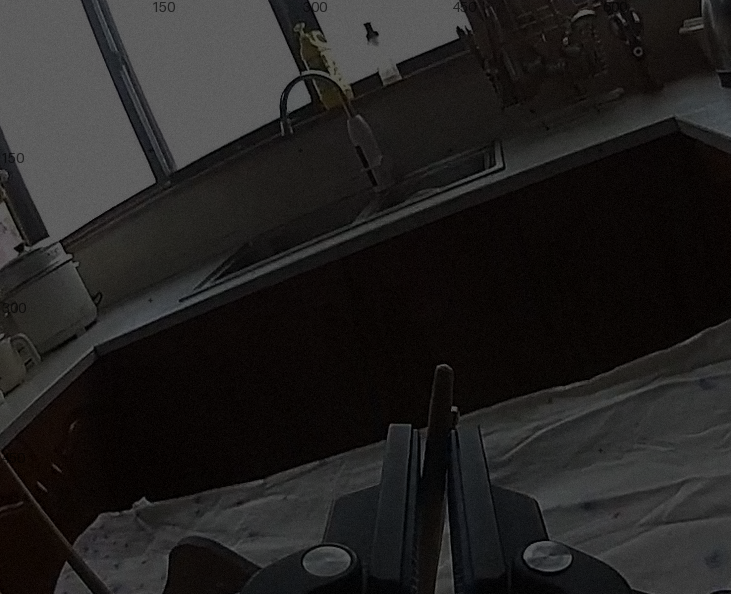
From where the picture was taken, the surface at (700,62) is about 130.4 centimeters away.
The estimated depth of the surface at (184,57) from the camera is 185.8 centimeters.
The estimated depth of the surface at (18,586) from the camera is 95.7 centimeters.
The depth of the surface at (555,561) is 7.6 centimeters.
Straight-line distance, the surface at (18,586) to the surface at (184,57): 163.7 centimeters.
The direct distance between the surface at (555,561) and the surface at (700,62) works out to 161.5 centimeters.
